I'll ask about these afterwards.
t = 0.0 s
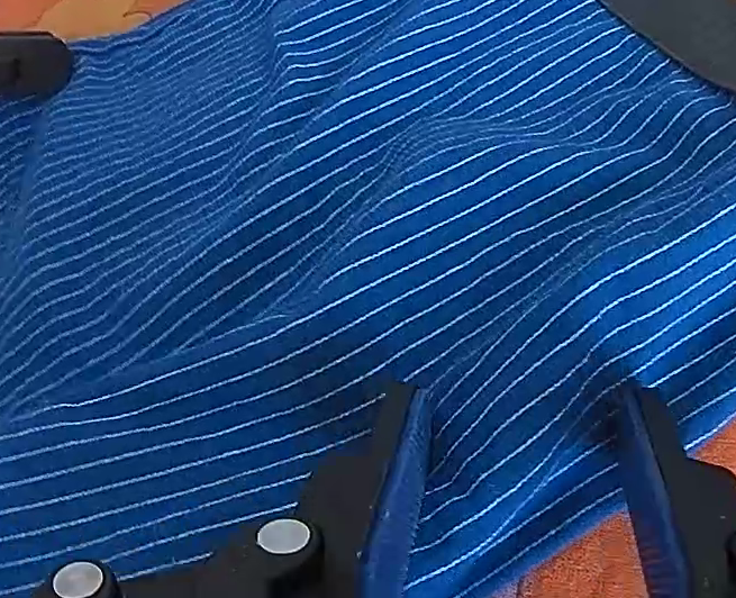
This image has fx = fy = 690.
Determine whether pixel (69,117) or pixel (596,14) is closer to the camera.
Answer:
Pixel (596,14)
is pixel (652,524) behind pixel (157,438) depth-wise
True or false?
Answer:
False
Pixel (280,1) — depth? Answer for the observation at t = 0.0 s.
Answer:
19.6 cm
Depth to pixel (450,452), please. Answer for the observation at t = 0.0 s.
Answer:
11.6 cm
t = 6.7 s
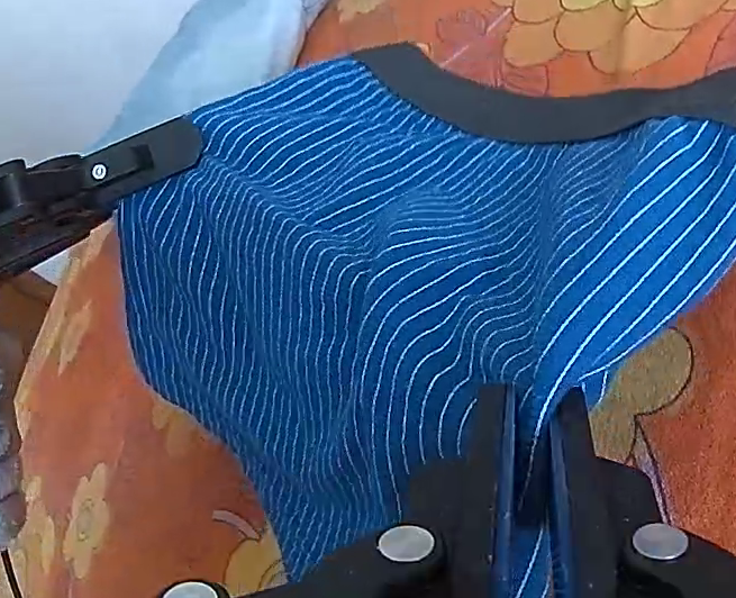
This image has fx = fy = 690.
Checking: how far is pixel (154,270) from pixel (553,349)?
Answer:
16.3 cm
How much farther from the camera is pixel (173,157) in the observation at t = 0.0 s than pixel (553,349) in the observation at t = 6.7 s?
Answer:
5.6 cm
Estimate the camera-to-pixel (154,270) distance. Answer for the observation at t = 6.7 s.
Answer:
24.0 cm
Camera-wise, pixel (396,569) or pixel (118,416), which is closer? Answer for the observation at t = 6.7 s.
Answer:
Pixel (396,569)
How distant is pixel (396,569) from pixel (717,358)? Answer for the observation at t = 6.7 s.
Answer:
12.1 cm
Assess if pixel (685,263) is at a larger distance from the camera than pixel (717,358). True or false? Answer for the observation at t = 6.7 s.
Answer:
False
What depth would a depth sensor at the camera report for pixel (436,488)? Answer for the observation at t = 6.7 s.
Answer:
9.4 cm
